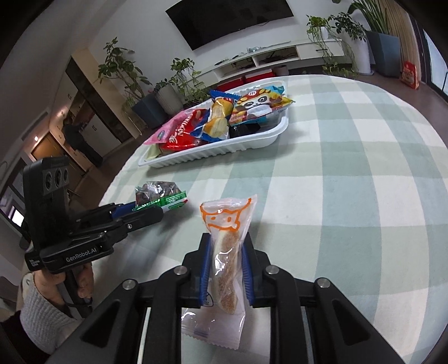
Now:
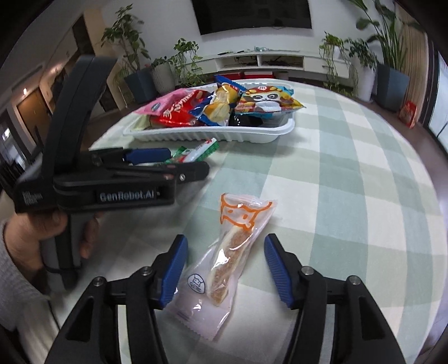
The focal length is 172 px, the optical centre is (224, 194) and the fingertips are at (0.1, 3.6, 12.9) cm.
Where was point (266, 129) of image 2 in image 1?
[262, 133]
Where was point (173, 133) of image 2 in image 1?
[181, 155]
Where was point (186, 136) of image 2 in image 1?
[194, 156]
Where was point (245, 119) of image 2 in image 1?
[243, 128]
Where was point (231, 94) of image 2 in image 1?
[225, 107]
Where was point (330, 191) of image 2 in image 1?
[333, 179]
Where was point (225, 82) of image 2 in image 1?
[218, 96]
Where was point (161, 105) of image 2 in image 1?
[165, 132]
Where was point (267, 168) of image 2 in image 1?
[270, 171]
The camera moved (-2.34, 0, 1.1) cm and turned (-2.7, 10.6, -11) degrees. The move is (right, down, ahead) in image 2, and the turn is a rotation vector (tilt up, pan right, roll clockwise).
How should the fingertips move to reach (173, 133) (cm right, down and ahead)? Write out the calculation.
In image 1: (181, 155)
Lens distortion: too large to triangulate
Depth ≈ 21.5 cm
Right of the camera ≈ -6.9 cm
Down from the camera ≈ -8.3 cm
From the fingertips = (right, down, depth) − fingertips = (-6.9, -8.3, 21.5) − (0.1, 3.6, 12.9) = (-7.0, -11.9, 8.6) cm
If I closed now, would that point be between the fingertips? no
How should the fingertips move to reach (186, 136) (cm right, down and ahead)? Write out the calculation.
In image 1: (194, 156)
Lens distortion: too large to triangulate
Depth ≈ 21.9 cm
Right of the camera ≈ -5.1 cm
Down from the camera ≈ -7.8 cm
From the fingertips = (right, down, depth) − fingertips = (-5.1, -7.8, 21.9) − (0.1, 3.6, 12.9) = (-5.2, -11.4, 9.0) cm
If I closed now, would that point be between the fingertips? no
